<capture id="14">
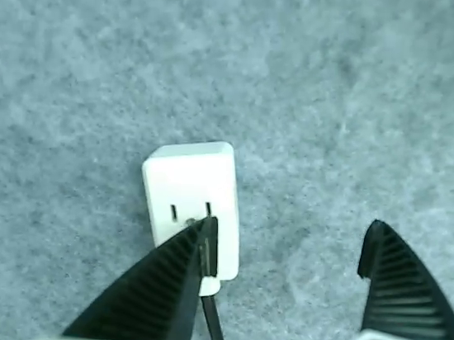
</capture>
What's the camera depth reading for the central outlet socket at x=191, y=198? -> 5.1 inches.
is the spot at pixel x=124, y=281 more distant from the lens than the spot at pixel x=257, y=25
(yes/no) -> No.
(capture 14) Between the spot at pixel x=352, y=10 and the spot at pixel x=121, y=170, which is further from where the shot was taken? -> The spot at pixel x=121, y=170.
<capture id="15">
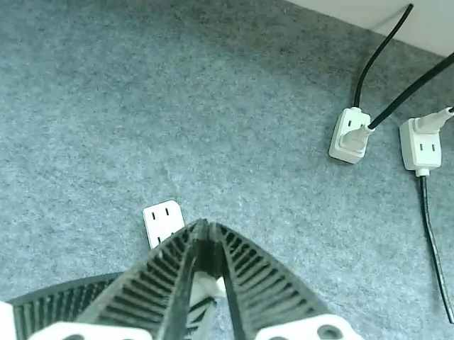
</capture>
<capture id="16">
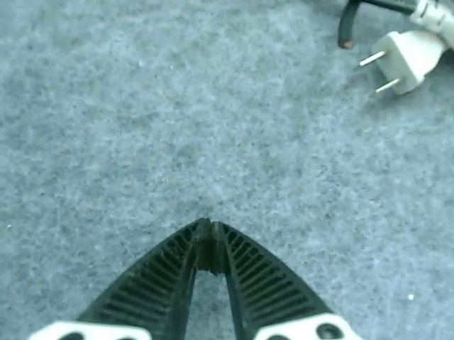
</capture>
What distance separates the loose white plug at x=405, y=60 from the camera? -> 5.0 inches.
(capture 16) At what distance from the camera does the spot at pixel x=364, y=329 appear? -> 5.0 inches.
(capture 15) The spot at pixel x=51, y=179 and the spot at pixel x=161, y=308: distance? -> 8.9 inches.
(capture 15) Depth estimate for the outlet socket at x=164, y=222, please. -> 9.7 inches.
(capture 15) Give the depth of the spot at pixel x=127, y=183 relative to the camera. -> 10.6 inches.
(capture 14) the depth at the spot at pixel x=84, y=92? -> 5.2 inches.
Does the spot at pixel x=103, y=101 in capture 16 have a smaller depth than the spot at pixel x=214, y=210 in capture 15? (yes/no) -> Yes.
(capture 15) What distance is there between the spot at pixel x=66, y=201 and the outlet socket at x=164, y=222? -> 3.4 inches.
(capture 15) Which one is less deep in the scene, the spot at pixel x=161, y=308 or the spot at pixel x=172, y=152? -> The spot at pixel x=161, y=308.
